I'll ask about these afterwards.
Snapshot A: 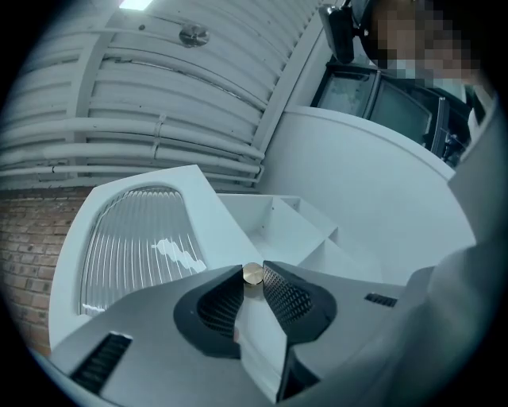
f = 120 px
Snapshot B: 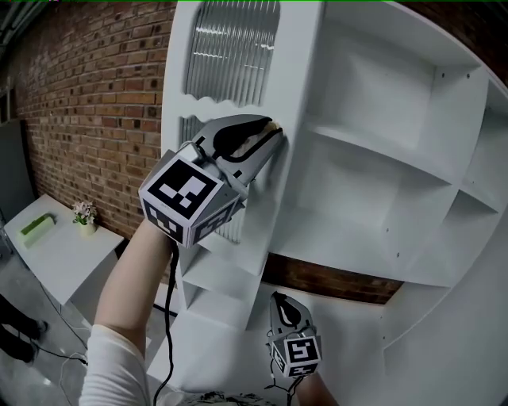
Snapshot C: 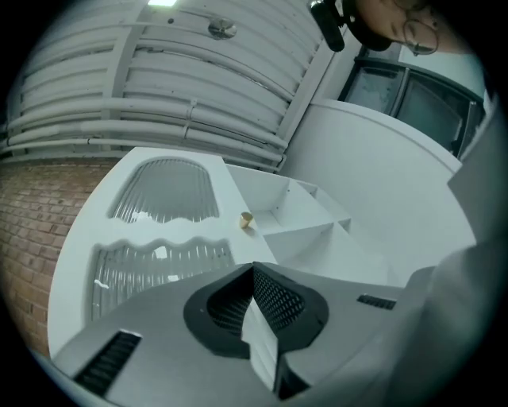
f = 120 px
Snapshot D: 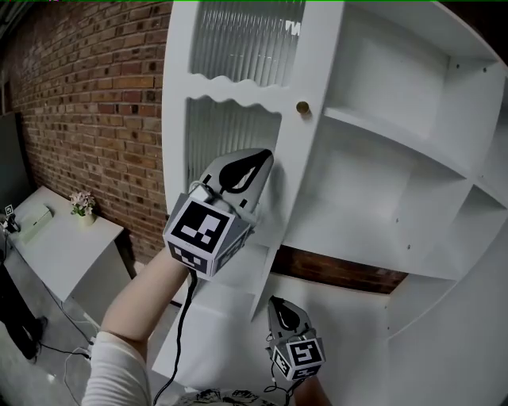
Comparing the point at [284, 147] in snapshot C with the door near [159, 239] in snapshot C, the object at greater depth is the point at [284, 147] in snapshot C.
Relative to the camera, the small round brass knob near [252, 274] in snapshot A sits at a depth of 10.4 cm.
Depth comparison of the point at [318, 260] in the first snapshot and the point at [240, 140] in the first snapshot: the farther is the point at [240, 140] in the first snapshot.
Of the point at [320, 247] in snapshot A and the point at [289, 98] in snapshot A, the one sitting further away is the point at [289, 98] in snapshot A.
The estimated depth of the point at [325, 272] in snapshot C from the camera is 44.0 cm.
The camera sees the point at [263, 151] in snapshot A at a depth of 140.4 cm.
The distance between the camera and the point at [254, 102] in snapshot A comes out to 116.3 cm.
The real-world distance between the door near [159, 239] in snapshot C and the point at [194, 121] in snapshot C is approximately 99.9 cm.
